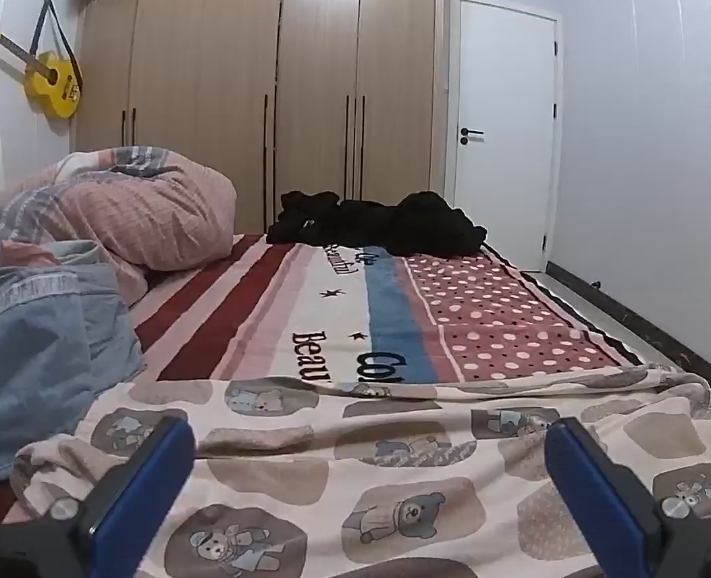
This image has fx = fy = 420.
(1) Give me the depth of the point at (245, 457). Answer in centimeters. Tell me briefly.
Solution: Close to 35 centimeters.
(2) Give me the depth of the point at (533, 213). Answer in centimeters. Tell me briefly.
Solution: Close to 281 centimeters.
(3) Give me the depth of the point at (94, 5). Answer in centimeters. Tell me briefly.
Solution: Close to 167 centimeters.
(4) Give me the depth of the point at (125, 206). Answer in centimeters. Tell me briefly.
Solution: Close to 74 centimeters.
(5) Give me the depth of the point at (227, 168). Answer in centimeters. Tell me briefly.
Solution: Close to 205 centimeters.
